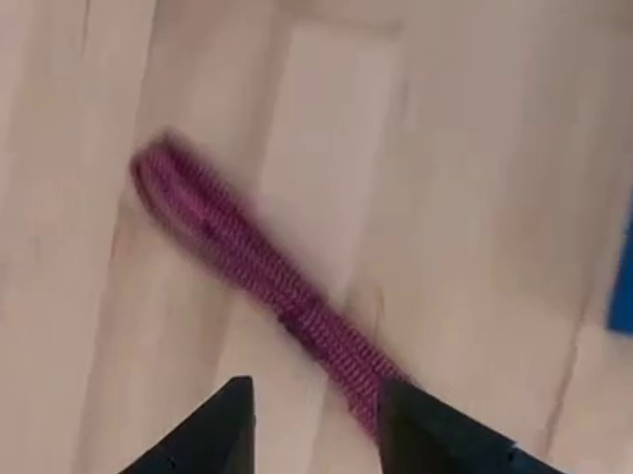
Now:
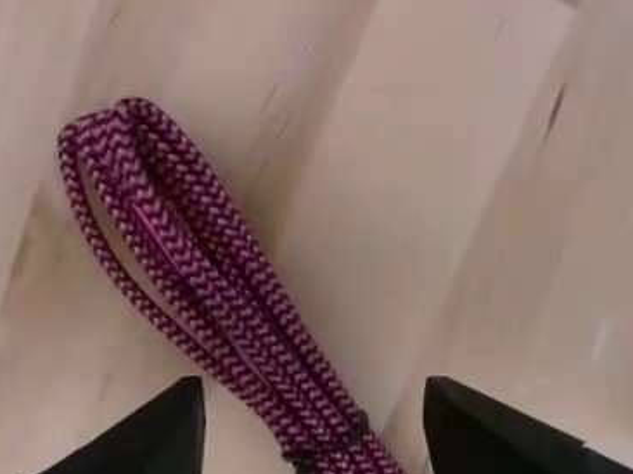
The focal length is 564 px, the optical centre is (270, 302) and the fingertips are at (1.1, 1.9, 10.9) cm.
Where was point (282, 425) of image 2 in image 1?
[277, 302]
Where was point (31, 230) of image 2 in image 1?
[120, 221]
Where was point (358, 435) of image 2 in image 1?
[323, 303]
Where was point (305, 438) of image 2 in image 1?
[291, 308]
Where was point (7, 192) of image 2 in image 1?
[104, 200]
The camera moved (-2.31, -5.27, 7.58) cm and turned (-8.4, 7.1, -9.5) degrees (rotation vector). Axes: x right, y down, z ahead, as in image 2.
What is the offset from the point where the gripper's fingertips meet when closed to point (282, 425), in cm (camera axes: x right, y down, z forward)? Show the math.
Match in image 1: (277, 302)
Lens distortion: small
Corrected for the turn = (277, 302) rotated by (8.4, -7.1, 9.5) degrees = (214, 214)
Parallax in y = 214 − 425 = -211 px
Pixels from centre = 214 − 302 = -88 px
Depth = (focal length × move down − pixels from centre × move ahead) / parallax = (564 × (-5.27) − (-88) × 7.58) / (-211) = (-2972.28 − (-667.04)) / (-211) = -2305.24 / (-211) = 10.9 cm
Right of the camera = (x − centre x) × depth / focal length = (282 − 270) × 10.9 / 564 = 0.2 cm
Down from the camera = (y − centre y) × depth / focal length = (425 − 302) × 10.9 / 564 = 2.4 cm
From the fingertips = (right, down, depth) − fingertips = (0.2, 2.4, 10.9) − (1.1, 1.9, 10.9) = (-0.9, 0.5, 0.0) cm
Would closing now pinch that exact spot? yes
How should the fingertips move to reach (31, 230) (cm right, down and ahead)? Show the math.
Match in image 1: (120, 221)
Lens distortion: small
Corrected for the turn = (120, 221) rotated by (8.4, -7.1, 9.5) degrees = (59, 97)
Parallax in y = 97 − 230 = -133 px
Pixels from centre = 97 − 302 = -205 px
Depth = (focal length × move down − pixels from centre × move ahead) / parallax = (564 × (-5.27) − (-205) × 7.58) / (-133) = (-2972.28 − (-1553.9)) / (-133) = -1418.38 / (-133) = 10.7 cm
Right of the camera = (x − centre x) × depth / focal length = (31 − 270) × 10.7 / 564 = -4.5 cm
Down from the camera = (y − centre y) × depth / focal length = (230 − 302) × 10.7 / 564 = -1.4 cm
From the fingertips = (right, down, depth) − fingertips = (-4.5, -1.4, 10.7) − (1.1, 1.9, 10.9) = (-5.6, -3.3, -0.2) cm
Would closing now pinch that exact spot? no
